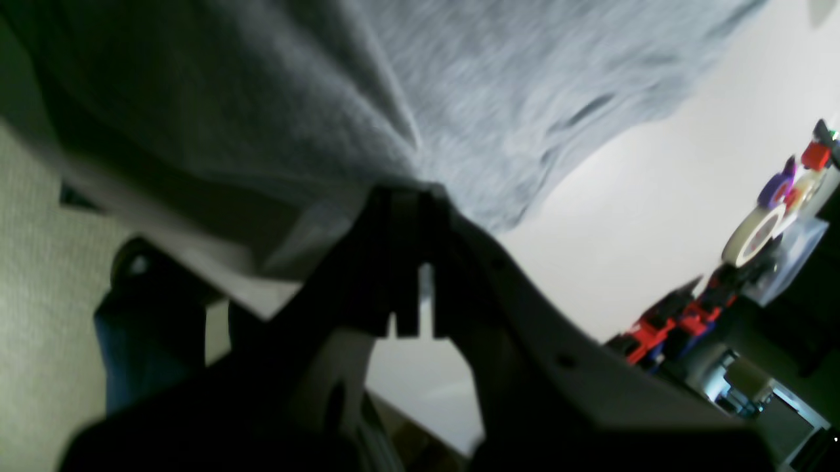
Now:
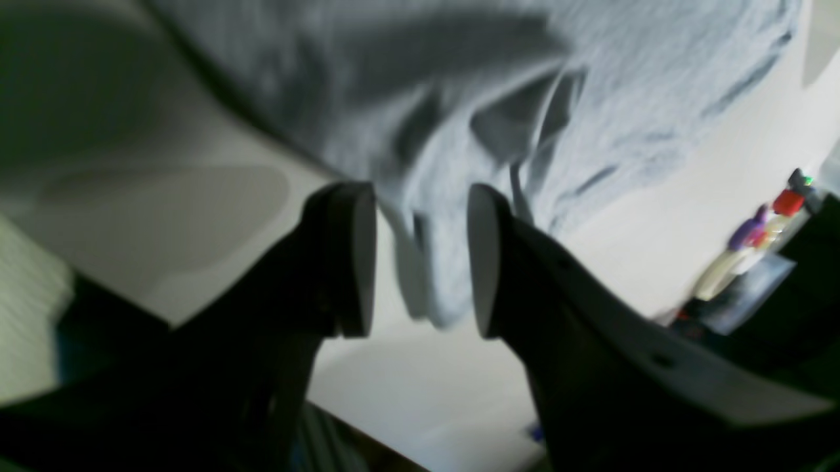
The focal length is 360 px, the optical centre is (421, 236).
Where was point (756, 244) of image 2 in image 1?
[788, 202]
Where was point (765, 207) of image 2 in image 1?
[793, 161]
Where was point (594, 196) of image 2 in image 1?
[592, 129]
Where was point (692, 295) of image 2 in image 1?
[724, 261]
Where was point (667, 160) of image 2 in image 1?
[672, 89]
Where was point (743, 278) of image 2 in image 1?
[777, 241]
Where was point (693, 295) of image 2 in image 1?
[725, 260]
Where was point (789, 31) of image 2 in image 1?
out of view
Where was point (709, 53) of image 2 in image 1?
out of view
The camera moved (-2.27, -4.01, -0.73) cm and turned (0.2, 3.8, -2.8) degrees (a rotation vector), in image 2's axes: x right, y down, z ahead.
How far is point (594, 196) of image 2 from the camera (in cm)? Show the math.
Same point in image 1: (592, 129)
Lens distortion: small
With the camera's turn undone = (592, 129) rotated by (-0.2, -3.8, 2.8) degrees = (568, 141)
Parallax in y = 141 - 196 = -55 px
Pixels from centre = 141 - 236 = -95 px
Depth = (focal length * move down - pixels from centre * move ahead) / parallax = (360 * (-4.01) - (-95) * (-0.73)) / (-55) = (-1443.6 - 69.35) / (-55) = -1512.95 / (-55) = 27.5 cm
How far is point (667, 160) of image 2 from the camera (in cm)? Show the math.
Same point in image 1: (672, 89)
Lens distortion: small
With the camera's turn undone = (672, 89) rotated by (-0.2, -3.8, 2.8) degrees = (644, 108)
Parallax in y = 108 - 160 = -52 px
Pixels from centre = 108 - 236 = -128 px
Depth = (focal length * move down - pixels from centre * move ahead) / parallax = (360 * (-4.01) - (-128) * (-0.73)) / (-52) = (-1443.6 - 93.44) / (-52) = -1537.04 / (-52) = 29.6 cm
